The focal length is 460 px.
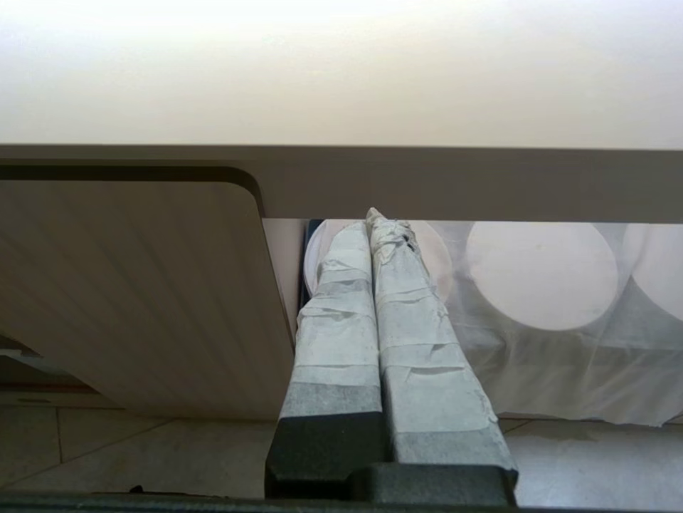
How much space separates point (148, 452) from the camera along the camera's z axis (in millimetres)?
1055

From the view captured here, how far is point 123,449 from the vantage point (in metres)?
1.057

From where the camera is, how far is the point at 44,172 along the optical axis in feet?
1.122

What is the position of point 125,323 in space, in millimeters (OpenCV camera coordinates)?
(-282, 87, 581)

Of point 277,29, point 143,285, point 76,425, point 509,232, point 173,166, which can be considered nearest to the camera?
point 173,166

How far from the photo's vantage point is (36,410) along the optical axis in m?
1.103

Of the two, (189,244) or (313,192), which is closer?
(313,192)

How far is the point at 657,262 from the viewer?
759 millimetres

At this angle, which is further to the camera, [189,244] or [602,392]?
[602,392]

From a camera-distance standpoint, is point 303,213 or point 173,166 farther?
point 303,213

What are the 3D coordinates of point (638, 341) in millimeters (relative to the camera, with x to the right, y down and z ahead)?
(467, 134, 716)

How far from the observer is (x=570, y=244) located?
773 millimetres

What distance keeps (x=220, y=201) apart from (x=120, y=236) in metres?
0.116

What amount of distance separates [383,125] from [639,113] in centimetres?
18.7

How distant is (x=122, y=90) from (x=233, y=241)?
0.150 meters

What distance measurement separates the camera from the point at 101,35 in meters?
0.378

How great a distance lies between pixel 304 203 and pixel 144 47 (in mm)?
184

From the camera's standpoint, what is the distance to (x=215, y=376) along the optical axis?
777 millimetres

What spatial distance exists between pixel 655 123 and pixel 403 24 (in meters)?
0.210

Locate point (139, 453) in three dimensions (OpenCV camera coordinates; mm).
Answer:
(-482, 467, 1053)

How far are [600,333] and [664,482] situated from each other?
1.928 ft

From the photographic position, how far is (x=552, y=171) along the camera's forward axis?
337 mm

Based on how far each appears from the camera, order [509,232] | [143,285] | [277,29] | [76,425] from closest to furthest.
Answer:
[277,29]
[143,285]
[509,232]
[76,425]
